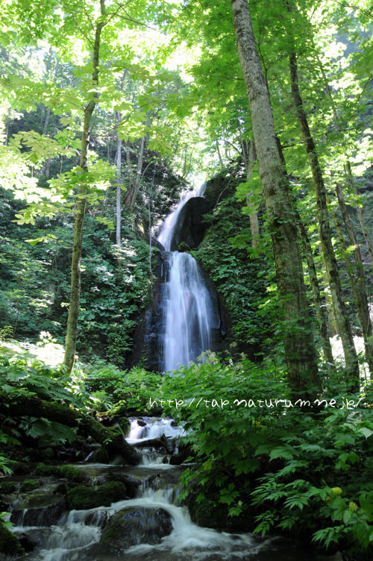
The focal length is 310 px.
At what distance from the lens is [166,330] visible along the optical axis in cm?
1441

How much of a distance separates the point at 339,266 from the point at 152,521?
18.4 meters

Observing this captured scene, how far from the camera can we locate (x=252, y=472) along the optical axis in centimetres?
305

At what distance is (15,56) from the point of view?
24.7m

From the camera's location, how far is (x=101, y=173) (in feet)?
18.9

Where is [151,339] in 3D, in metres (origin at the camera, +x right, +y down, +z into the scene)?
(-1.60, 2.65, 14.19)

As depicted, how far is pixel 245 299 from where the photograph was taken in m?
15.6

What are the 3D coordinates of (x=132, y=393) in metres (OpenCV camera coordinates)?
(-1.46, 3.06, 8.48)

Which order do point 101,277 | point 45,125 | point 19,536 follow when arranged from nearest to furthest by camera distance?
point 19,536 → point 101,277 → point 45,125

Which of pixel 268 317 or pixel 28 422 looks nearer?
pixel 268 317

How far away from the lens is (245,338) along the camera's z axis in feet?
46.6

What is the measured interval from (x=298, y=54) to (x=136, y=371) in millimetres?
9456

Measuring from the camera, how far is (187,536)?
11.3 feet

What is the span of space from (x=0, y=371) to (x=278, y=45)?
7.44 meters

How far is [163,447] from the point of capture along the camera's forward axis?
6.13 m

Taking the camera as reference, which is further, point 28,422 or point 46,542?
point 28,422

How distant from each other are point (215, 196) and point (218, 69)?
54.7 feet

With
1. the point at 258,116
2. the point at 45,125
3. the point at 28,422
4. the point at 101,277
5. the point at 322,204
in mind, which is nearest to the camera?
the point at 258,116

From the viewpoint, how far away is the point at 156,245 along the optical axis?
1978cm

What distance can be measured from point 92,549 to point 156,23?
9.61m

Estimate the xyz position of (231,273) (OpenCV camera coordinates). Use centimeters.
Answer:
(240, -38, 1670)

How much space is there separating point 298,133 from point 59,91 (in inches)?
199

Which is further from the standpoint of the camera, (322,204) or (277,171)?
(322,204)
